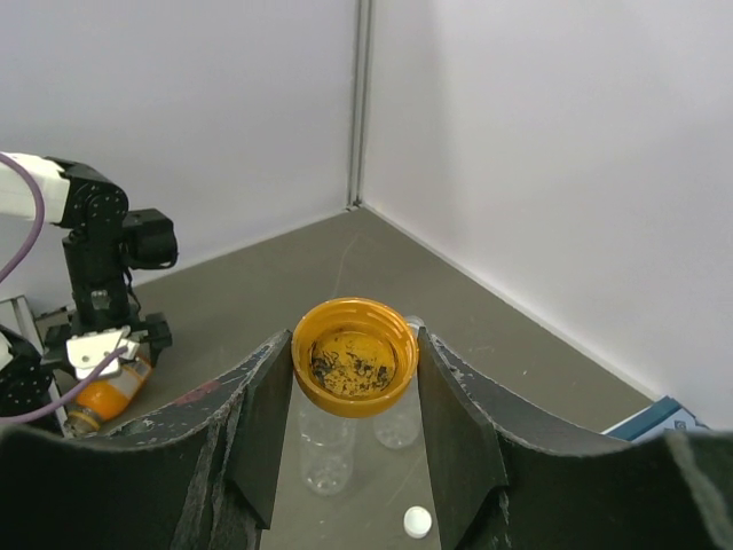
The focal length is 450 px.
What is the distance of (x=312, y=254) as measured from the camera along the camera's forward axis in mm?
931

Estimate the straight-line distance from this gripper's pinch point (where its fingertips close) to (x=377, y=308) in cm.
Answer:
1.3

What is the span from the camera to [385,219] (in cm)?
107.2

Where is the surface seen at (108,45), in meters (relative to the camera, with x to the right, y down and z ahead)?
(-0.390, -0.353, 0.671)

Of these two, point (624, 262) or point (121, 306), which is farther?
point (624, 262)

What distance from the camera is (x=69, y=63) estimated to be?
2.141 feet

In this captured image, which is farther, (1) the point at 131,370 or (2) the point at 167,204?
(2) the point at 167,204

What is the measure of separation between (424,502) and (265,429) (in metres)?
0.514

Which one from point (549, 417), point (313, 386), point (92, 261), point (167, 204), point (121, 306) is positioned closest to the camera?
point (549, 417)

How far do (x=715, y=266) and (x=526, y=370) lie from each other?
0.298 meters

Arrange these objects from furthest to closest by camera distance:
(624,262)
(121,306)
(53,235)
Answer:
(53,235) > (624,262) > (121,306)

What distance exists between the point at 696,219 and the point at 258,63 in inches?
29.86

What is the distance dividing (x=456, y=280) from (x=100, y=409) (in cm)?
64.4

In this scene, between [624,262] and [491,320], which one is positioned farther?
[491,320]

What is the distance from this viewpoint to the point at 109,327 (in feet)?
1.743

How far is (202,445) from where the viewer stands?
6.3 cm

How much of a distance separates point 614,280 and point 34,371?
80.9 centimetres

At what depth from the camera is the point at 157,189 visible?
0.834 metres

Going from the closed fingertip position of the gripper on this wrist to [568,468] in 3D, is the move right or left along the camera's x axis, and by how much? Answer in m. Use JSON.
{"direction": "right", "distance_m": 0.024}

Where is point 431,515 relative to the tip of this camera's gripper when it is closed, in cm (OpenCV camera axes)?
(8.2, 26.3, 38.6)

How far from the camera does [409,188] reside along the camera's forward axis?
101.0 centimetres

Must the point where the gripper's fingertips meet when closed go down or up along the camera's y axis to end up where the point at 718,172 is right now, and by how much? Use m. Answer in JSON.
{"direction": "up", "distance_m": 0.155}

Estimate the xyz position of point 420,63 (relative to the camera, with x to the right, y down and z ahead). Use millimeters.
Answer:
(105, -415, 861)

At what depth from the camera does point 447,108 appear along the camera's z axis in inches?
33.53

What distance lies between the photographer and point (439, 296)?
2.819 feet

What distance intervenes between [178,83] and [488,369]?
2.323ft

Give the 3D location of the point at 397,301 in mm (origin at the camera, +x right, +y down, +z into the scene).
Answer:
(59, 43, 837)
